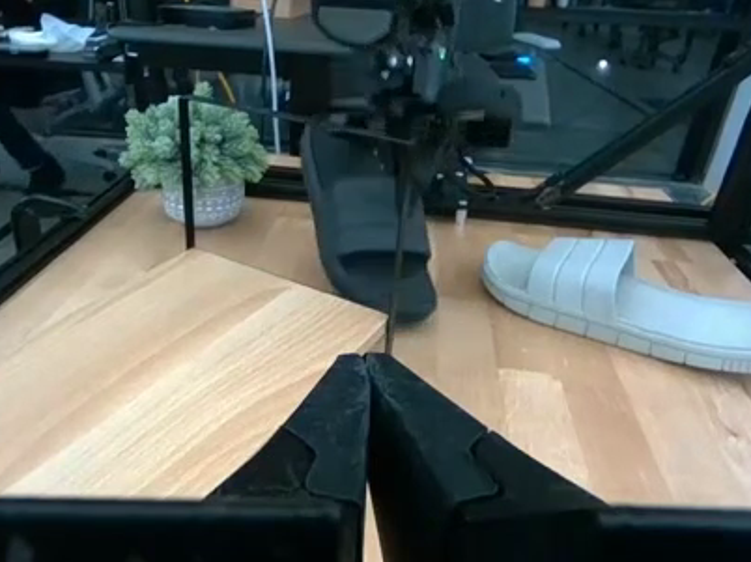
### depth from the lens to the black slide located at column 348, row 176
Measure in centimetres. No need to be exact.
Depth: 55 centimetres.

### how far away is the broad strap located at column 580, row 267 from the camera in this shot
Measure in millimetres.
517 millimetres.

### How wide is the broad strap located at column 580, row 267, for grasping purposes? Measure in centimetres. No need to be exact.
7 centimetres wide.

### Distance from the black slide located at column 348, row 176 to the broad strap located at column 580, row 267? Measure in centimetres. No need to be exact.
I get 22 centimetres.

